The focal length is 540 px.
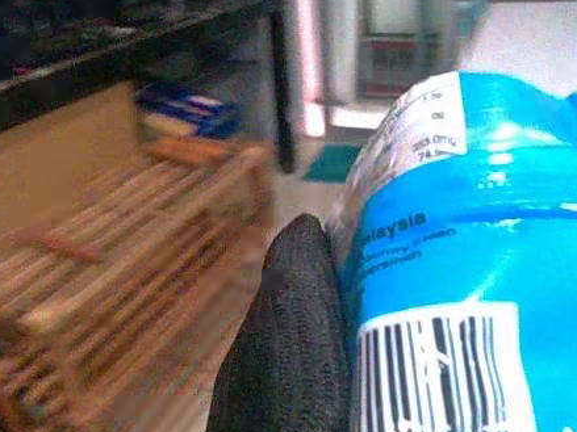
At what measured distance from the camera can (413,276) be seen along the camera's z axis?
6.5 cm

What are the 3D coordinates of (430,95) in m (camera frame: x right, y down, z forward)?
(0.022, -0.019, 0.084)

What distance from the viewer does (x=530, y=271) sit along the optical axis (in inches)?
2.53

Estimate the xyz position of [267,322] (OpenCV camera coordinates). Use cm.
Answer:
(-0.3, 1.4, 7.0)

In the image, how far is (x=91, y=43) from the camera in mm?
1052

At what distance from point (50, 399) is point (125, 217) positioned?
0.32 metres

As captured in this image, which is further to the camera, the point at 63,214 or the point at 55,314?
the point at 63,214

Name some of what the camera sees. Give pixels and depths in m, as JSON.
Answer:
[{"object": "wrapper", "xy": [519, 326], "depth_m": 0.062}]

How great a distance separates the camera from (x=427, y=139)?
7.6 centimetres

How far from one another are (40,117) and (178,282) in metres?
0.40

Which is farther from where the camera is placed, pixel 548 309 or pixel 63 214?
pixel 63 214

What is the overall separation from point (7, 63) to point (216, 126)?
0.47m

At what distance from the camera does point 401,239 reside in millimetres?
67

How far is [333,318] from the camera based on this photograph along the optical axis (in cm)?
6.9

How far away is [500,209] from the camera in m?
0.07

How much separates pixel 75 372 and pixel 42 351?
14.6cm

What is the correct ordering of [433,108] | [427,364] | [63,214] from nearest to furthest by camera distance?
1. [427,364]
2. [433,108]
3. [63,214]

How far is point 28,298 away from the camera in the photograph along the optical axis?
2.423 feet
